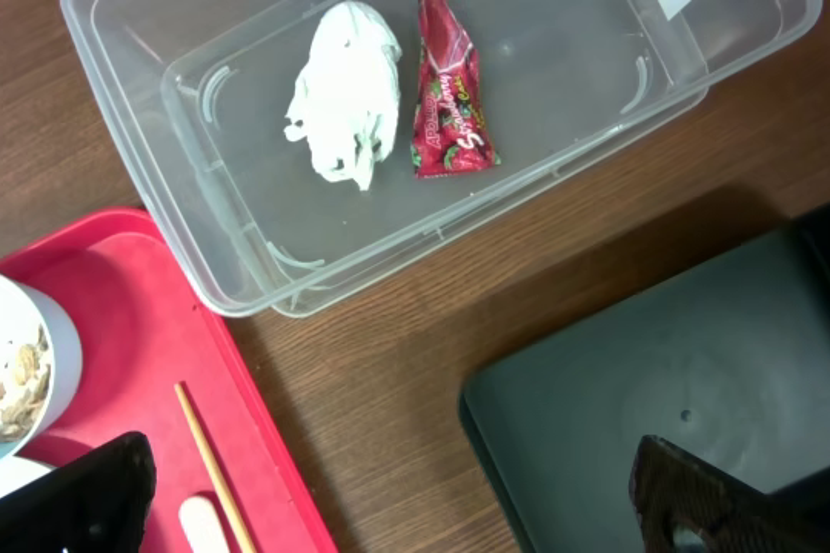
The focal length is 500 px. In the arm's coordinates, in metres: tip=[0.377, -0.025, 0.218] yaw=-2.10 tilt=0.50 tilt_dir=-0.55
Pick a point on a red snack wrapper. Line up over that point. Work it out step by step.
Red snack wrapper: at (452, 148)
Going straight down, the gripper lands at: (390, 355)
Error right in the picture ~ 0.038 m
Error up in the picture ~ 0.129 m
Picture right, in the arm's axes = (cos(yaw), sin(yaw)) = (cos(-2.10), sin(-2.10)) = (-0.505, -0.863)
Picture up, in the arm's axes = (-sin(yaw), cos(yaw)) = (0.863, -0.505)
Move = error right * picture right + error up * picture up = 0.038 * (-0.505, -0.863) + 0.129 * (0.863, -0.505) = (0.092, -0.098) m
New position = tip + move = (0.377, -0.025) + (0.092, -0.098) = (0.469, -0.123) m
Length of the move = sqrt(0.092**2 + (-0.098)**2) = 0.134 m
Already lined up (within 0.02 m)? 0.134 >= 0.02, so no
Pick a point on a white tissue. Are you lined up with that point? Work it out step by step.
White tissue: at (343, 109)
Going straight down, the gripper lands at: (390, 355)
Error right in the picture ~ -0.028 m
Error up in the picture ~ 0.149 m
Picture right, in the arm's axes = (cos(yaw), sin(yaw)) = (cos(-2.10), sin(-2.10)) = (-0.505, -0.863)
Picture up, in the arm's axes = (-sin(yaw), cos(yaw)) = (0.863, -0.505)
Move = error right * picture right + error up * picture up = -0.028 * (-0.505, -0.863) + 0.149 * (0.863, -0.505) = (0.143, -0.051) m
New position = tip + move = (0.377, -0.025) + (0.143, -0.051) = (0.520, -0.076) m
Length of the move = sqrt(0.143**2 + (-0.051)**2) = 0.152 m
Lined up (within 0.02 m)? 0.152 >= 0.02, so no
